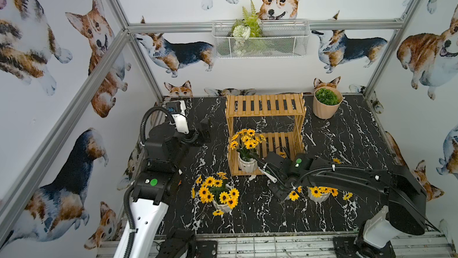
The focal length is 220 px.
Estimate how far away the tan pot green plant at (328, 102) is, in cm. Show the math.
Opposite edges: (328, 86), (328, 118)
Actual size ≈ 16.7 cm
Size in the image = 118 - 86 = 32 px
Depth = focal length × actual size / size in the image = 220 × 16.7 / 32 = 114.8 cm
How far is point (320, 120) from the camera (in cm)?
112.5
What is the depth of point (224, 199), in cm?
74.2
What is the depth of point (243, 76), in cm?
121.2
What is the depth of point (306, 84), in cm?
122.3
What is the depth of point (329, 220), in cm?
82.5
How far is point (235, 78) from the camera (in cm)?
121.3
